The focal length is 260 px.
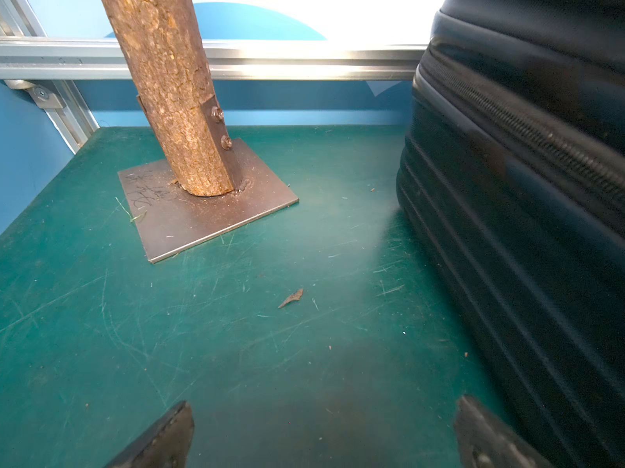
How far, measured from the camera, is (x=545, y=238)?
4.08 inches

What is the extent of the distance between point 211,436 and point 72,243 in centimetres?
19.5

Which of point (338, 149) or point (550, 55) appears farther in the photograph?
point (338, 149)

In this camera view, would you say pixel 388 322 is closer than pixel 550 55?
No

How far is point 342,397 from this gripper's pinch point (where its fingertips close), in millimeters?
67

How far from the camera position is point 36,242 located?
0.758 feet

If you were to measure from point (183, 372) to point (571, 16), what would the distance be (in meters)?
0.23

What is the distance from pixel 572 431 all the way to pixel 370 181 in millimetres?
223

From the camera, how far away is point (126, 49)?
18.2 centimetres

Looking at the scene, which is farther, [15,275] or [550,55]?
[15,275]

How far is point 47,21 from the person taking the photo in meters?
0.31

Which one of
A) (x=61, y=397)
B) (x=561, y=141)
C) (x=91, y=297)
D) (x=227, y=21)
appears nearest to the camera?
(x=561, y=141)

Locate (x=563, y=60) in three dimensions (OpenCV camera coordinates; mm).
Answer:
(91, -59, 91)

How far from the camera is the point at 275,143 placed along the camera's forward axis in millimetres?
326

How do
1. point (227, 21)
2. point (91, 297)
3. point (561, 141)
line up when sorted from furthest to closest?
point (227, 21), point (91, 297), point (561, 141)

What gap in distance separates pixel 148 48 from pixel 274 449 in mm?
237

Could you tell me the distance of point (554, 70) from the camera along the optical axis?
9.4cm

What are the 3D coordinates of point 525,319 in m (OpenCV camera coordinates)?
(0.101, 0.038, 0.118)

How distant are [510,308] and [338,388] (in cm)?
10.1

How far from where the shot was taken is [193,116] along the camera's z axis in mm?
209

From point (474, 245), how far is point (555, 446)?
0.302 ft

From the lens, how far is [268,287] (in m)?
0.20

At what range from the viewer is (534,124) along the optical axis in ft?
0.34

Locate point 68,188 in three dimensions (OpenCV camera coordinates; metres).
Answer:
(-0.244, -0.042, 0.277)

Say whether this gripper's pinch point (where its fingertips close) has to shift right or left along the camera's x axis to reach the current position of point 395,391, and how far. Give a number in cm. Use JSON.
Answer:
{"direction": "right", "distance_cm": 4.4}

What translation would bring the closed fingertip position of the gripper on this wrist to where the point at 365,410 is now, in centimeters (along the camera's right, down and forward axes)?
(2.5, 4.2, 5.0)

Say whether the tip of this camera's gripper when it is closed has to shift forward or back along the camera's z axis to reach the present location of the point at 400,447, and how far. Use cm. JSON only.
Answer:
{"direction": "forward", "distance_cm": 3.8}
